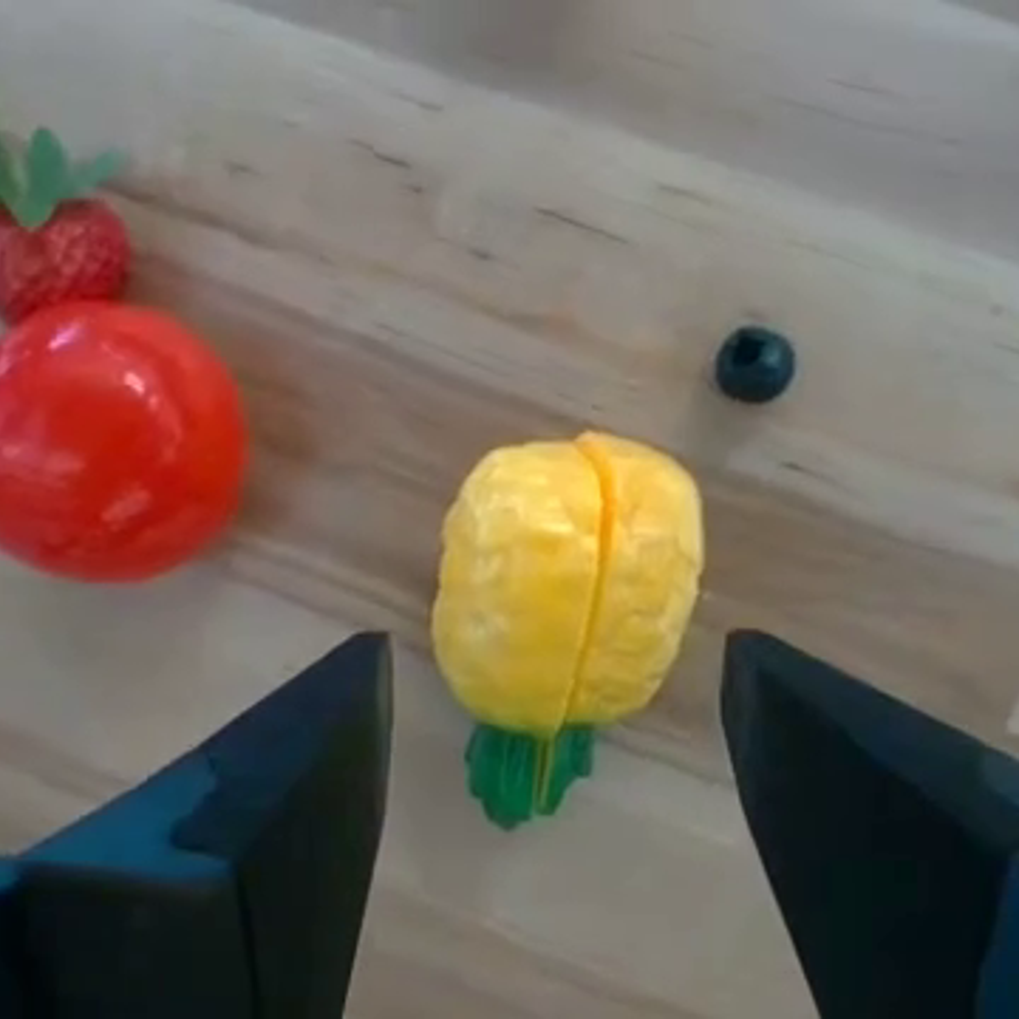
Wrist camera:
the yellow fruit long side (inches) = 3.0
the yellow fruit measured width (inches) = 1.8
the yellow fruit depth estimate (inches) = 6.2
